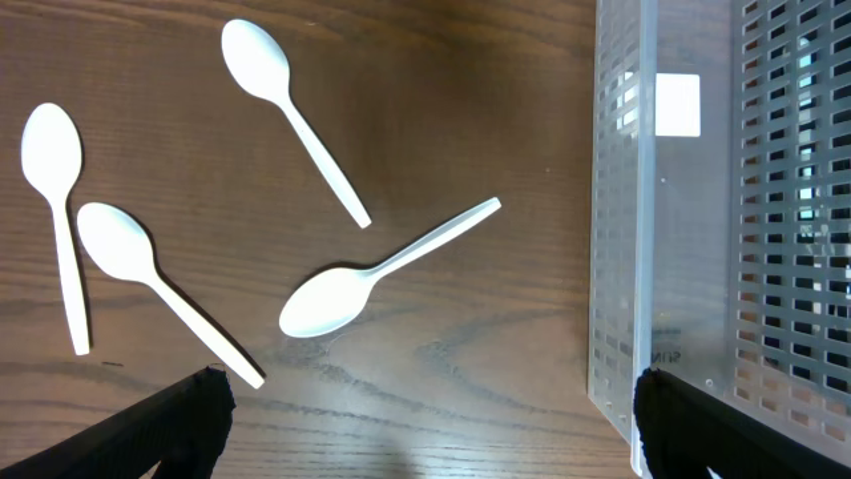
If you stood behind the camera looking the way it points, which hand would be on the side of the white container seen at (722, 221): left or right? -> right
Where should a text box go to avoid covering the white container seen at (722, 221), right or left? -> left
